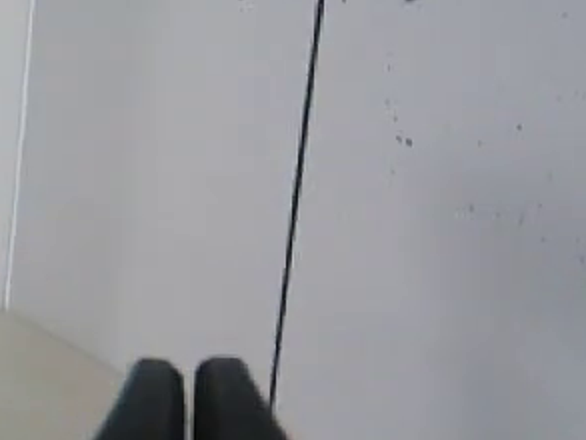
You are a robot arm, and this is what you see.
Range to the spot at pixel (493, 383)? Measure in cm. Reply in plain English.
The range from the camera to the spot at pixel (493, 383) is 77.8 cm.
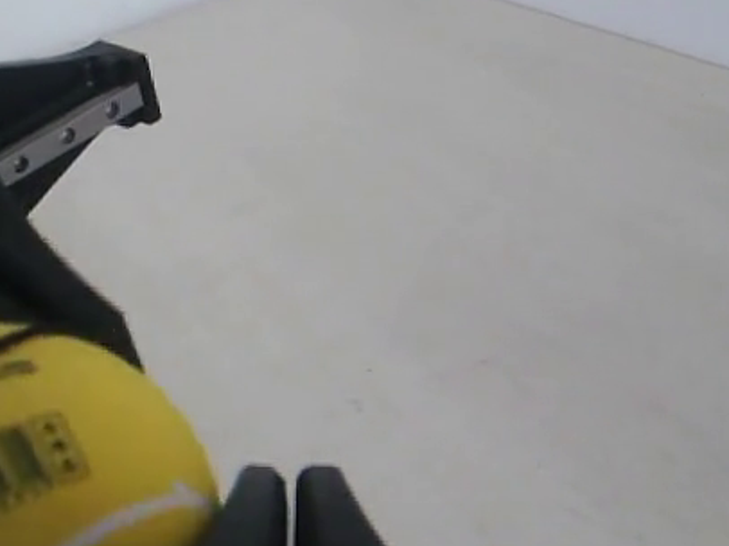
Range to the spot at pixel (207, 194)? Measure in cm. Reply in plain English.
The range from the camera to the spot at pixel (207, 194) is 61.7 cm.
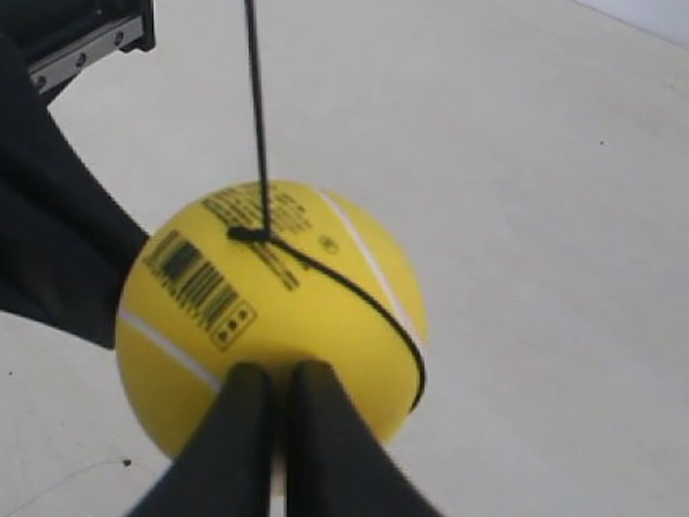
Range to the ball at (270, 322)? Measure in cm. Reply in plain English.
The range from the camera to the ball at (270, 322) is 11.7 cm.
